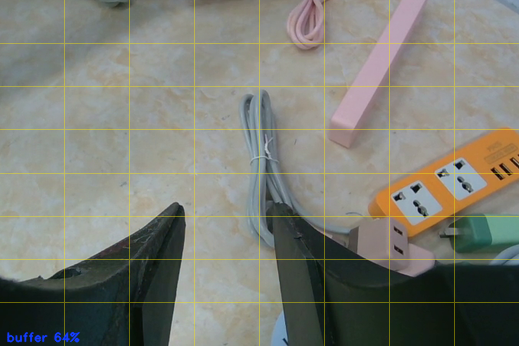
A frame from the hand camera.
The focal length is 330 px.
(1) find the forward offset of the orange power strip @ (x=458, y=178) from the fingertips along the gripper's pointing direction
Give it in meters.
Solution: 0.11
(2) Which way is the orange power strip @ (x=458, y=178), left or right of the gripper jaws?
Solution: right
